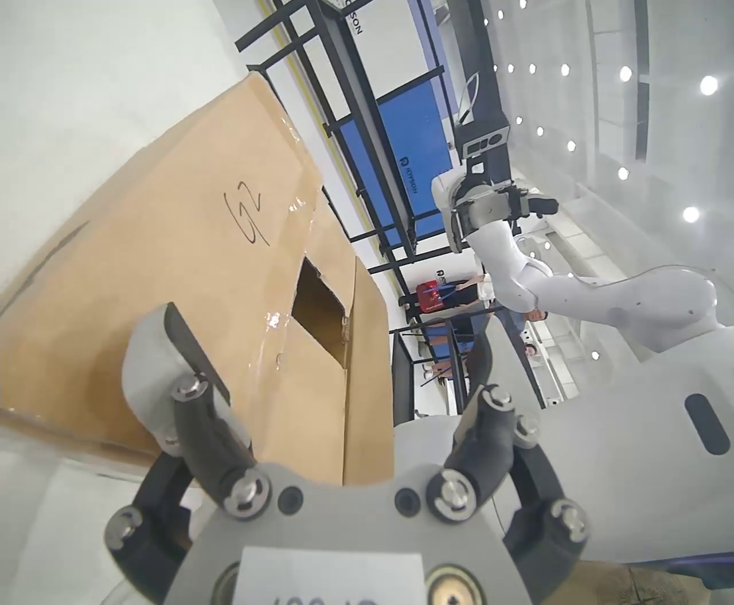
Need depth of pixel 97,90 from the camera. Use m.

about 0.26 m

Could you figure out which of pixel 336,149 and pixel 511,47 is farther away?

pixel 511,47

Less than 0.5 m from the camera: is that where pixel 81,81 is?

yes

Of pixel 362,167 and pixel 413,426, is the latter farther from the camera?

no

